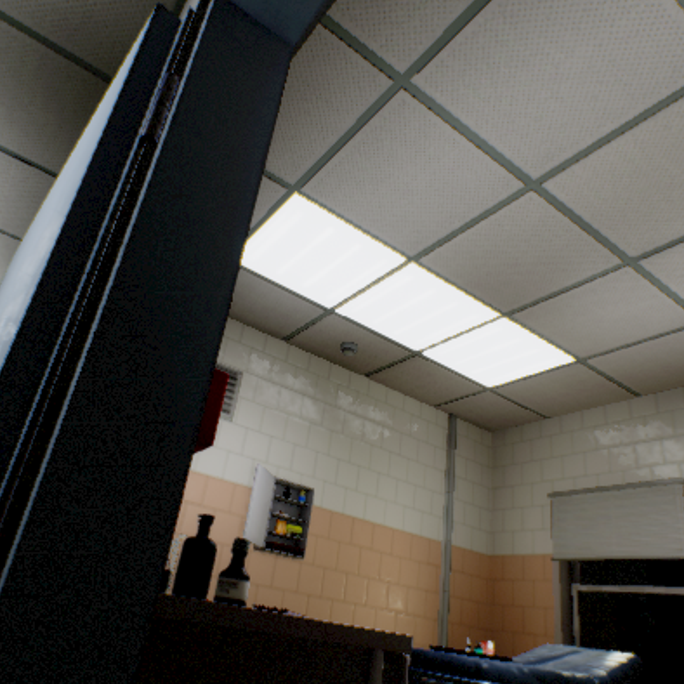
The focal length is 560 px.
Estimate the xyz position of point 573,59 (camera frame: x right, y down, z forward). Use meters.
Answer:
(1.03, -1.26, 2.61)

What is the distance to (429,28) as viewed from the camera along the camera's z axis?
2.55 meters

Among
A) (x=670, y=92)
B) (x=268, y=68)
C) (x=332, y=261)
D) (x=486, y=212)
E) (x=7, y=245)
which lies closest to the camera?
(x=268, y=68)

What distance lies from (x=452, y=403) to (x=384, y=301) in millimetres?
2106

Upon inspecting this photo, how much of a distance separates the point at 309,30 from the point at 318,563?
4.38 meters

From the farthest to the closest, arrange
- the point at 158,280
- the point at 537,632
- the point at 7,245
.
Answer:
the point at 537,632
the point at 7,245
the point at 158,280

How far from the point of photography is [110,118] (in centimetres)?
111

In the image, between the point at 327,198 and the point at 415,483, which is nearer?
the point at 327,198

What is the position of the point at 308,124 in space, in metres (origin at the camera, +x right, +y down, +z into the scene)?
(-0.19, -1.17, 3.08)

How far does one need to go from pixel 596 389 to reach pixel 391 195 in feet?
10.5

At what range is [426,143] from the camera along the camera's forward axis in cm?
310

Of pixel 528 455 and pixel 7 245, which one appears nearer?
pixel 7 245

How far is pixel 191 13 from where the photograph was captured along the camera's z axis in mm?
1300

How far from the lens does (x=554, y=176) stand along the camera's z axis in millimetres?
3197

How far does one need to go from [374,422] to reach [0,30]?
428 centimetres

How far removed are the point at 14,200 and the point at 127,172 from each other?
11.6ft

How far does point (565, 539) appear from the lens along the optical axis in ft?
17.7

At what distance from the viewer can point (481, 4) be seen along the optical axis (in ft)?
8.04

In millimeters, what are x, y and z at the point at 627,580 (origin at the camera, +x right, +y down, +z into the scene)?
(2586, 2177, 5035)

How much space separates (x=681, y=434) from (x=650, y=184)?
2.82 meters

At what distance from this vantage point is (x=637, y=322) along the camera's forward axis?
4.34 m

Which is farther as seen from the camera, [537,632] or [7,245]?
[537,632]

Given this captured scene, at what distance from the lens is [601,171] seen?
3.13 meters
